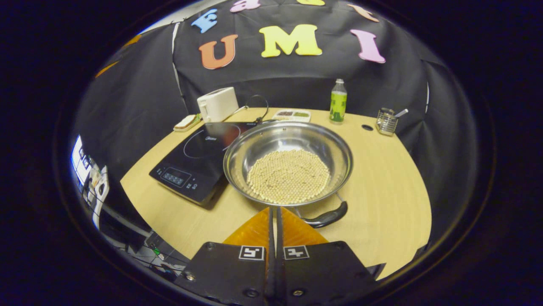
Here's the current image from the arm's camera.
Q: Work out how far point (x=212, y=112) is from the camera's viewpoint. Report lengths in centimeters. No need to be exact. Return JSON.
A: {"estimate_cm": 57}
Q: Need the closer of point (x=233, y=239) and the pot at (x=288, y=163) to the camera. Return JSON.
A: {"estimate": "point (x=233, y=239)"}
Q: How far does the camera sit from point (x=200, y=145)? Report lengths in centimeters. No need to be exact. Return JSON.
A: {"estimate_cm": 38}
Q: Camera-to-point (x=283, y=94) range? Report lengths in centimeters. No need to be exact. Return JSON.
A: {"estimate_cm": 75}
